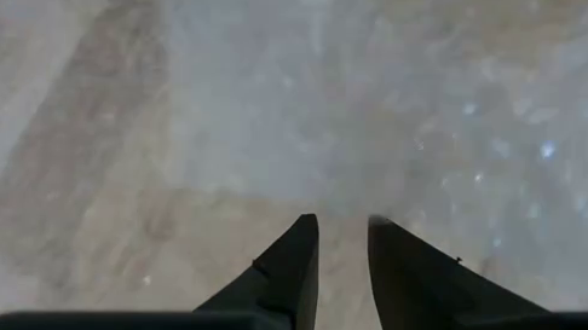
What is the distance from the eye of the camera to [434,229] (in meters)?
0.152

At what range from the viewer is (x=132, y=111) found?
0.487 ft

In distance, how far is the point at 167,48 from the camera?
0.151 meters

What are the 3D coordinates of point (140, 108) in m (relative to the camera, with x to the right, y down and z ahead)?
(-0.057, -0.021, 0.149)

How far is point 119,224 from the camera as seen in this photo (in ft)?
0.475

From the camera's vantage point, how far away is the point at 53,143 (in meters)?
0.146

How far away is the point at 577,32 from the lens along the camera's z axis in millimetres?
164

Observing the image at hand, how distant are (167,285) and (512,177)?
142 millimetres

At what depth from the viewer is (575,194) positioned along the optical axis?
0.517 feet

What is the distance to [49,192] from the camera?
0.144 meters

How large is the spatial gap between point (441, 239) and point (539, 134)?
62 millimetres

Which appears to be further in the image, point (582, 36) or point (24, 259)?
point (582, 36)

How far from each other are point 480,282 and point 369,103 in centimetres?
9.9

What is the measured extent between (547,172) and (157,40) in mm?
165

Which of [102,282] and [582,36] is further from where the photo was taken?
[582,36]

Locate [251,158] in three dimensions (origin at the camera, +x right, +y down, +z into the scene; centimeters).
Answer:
(-1.6, -0.2, 15.0)

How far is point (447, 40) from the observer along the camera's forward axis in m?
0.159

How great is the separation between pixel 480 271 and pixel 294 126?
0.094 metres

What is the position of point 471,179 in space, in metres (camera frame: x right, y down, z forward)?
(0.072, 0.006, 0.155)

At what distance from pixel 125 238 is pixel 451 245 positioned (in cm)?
12.4
